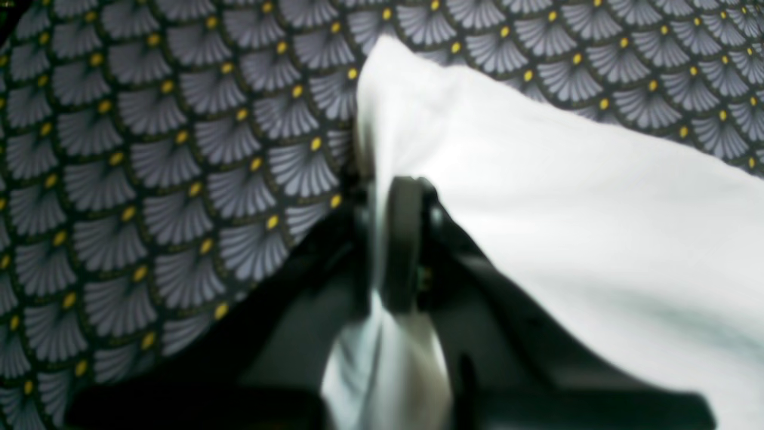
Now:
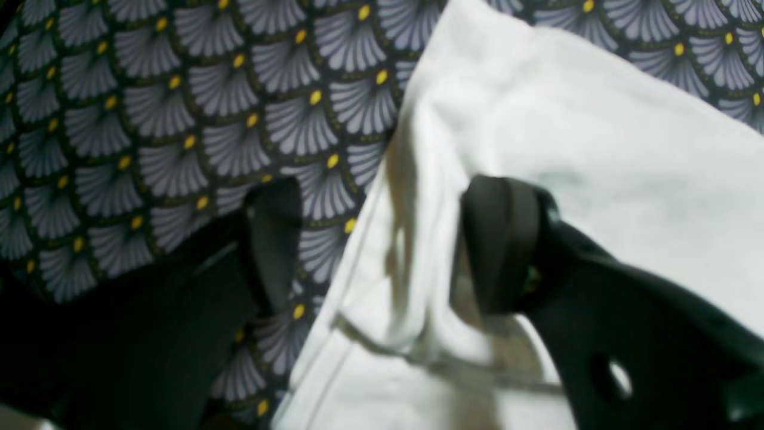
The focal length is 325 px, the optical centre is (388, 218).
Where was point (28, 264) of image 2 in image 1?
out of view
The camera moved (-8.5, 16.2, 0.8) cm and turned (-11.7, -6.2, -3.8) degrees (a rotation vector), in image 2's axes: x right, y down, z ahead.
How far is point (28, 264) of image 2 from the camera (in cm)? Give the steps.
Match in image 1: out of view, so can't triangulate
Depth by eye ≈ 13.5 cm
